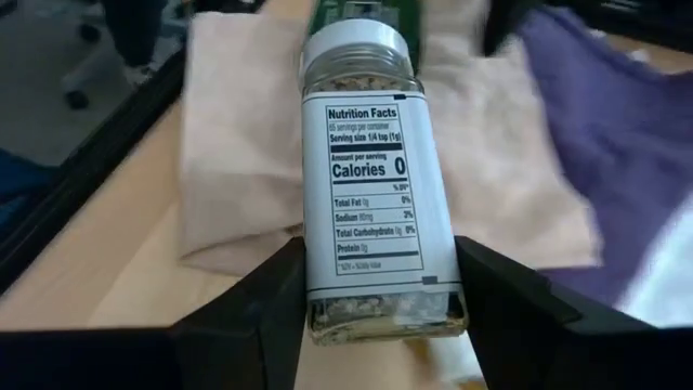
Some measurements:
width of the label located at (369,146) in scene	3.9 cm
